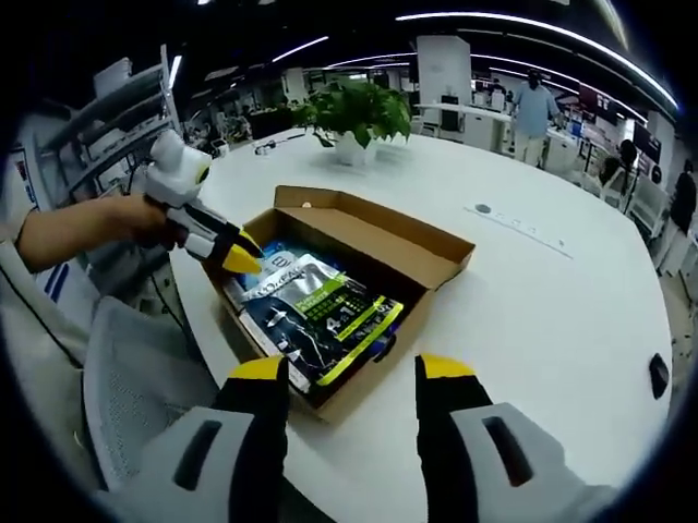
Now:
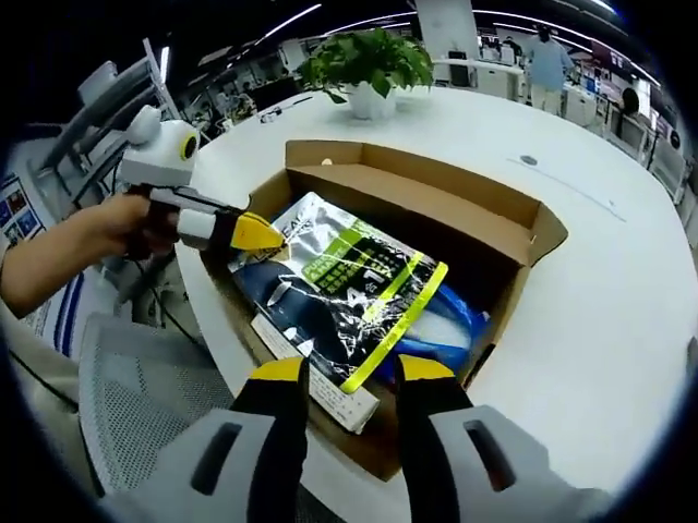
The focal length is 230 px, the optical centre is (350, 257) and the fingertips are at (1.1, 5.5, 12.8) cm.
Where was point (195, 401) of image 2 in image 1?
[184, 386]
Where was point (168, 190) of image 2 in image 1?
[181, 211]
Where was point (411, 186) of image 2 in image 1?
[372, 233]
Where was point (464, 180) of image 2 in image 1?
[415, 228]
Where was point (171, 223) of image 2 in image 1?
[180, 237]
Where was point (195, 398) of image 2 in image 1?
[184, 384]
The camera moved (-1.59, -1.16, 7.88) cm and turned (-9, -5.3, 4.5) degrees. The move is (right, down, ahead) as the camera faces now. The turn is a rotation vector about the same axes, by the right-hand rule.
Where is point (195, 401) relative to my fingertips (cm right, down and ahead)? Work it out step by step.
In image 1: (184, 386)
Lens distortion: large, but it has little effect on this depth
Corrected for the turn = (184, 386) rotated by (9, 5.3, -4.5) degrees = (232, 347)
Parallax in y = 347 − 401 = -54 px
Pixels from centre = 347 − 257 = 90 px
Depth = (focal length × move down − pixels from centre × move ahead) / parallax = (230 × (-1.16) − 90 × 7.88) / (-54) = (-266.8 − 709.2) / (-54) = -976 / (-54) = 18.1 cm
Right of the camera ≈ -17.9 cm
Down from the camera ≈ 16.7 cm
From the fingertips = (right, down, depth) − fingertips = (-17.9, 16.7, 18.1) − (1.1, 5.5, 12.8) = (-19.0, 11.2, 5.3) cm
Between the fingers? no
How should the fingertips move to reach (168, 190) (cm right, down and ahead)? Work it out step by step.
In image 1: (181, 211)
Lens distortion: too large to triangulate
Depth by eye ≈ 15.6 cm
Right of the camera ≈ -16.7 cm
Down from the camera ≈ -6.2 cm
From the fingertips = (right, down, depth) − fingertips = (-16.7, -6.2, 15.6) − (1.1, 5.5, 12.8) = (-17.8, -11.7, 2.8) cm
Between the fingers? no
